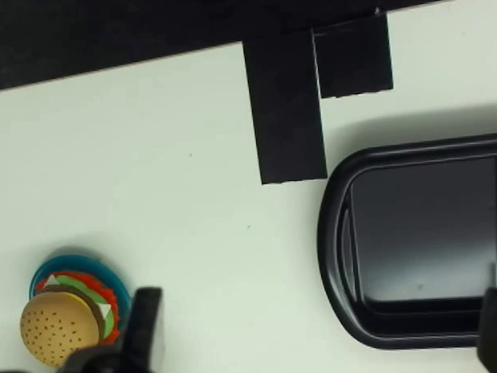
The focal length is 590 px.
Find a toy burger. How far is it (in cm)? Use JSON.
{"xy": [79, 301], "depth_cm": 46.9}
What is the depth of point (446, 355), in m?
0.466
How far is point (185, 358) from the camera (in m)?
0.523
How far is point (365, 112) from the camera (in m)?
0.424
